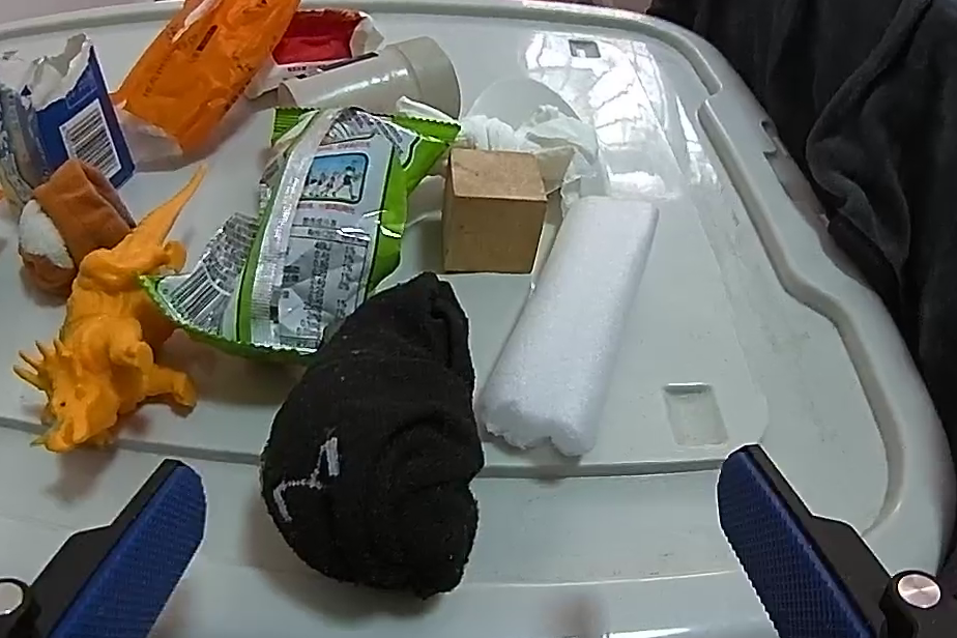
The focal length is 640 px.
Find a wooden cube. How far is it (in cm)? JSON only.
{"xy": [493, 210], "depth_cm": 23.0}
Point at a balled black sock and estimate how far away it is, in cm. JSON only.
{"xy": [384, 459], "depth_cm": 12.8}
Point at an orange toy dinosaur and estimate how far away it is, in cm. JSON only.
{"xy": [115, 335], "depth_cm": 16.6}
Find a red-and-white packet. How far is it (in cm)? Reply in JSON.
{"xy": [327, 39], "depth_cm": 33.4}
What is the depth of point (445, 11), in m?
0.436
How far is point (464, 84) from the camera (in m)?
0.357
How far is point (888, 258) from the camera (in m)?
0.232
